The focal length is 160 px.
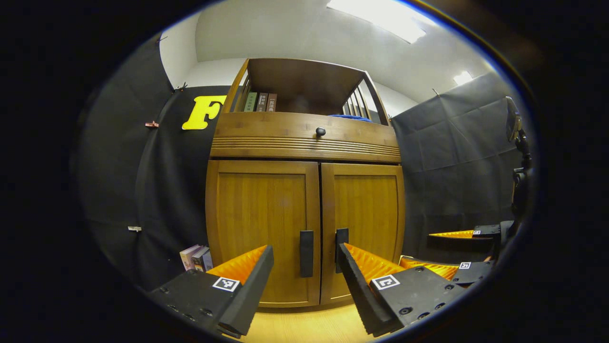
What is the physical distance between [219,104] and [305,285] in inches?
46.27

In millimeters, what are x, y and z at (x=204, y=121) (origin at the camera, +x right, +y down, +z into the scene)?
(-609, -369, 772)

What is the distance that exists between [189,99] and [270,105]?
0.726 metres

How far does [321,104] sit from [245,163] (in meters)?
0.775

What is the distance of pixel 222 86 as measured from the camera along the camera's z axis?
0.889 meters

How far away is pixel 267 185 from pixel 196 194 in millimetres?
611

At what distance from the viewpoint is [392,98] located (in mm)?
1699

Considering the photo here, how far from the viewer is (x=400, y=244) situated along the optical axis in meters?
0.385

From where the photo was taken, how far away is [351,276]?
0.287ft

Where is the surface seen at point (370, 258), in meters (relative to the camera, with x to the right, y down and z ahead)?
(0.060, 0.084, 0.102)

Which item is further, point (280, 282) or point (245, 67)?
point (245, 67)

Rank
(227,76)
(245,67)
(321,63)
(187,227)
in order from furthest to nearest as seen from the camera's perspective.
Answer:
(227,76), (187,227), (321,63), (245,67)

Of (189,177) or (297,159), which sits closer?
(297,159)

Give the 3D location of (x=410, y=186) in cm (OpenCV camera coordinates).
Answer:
(91.8, 12.6, 103.4)

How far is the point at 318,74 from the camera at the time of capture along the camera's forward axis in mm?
632

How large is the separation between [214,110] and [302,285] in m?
1.119

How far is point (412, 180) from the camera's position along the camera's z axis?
1.028 meters

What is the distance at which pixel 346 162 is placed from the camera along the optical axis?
40.6 cm

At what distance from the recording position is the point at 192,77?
2.752ft

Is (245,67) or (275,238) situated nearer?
(275,238)

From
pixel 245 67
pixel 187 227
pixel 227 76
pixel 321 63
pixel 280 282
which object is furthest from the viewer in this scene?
pixel 227 76

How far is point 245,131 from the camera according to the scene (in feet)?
1.216

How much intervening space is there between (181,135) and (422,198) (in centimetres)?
177.6
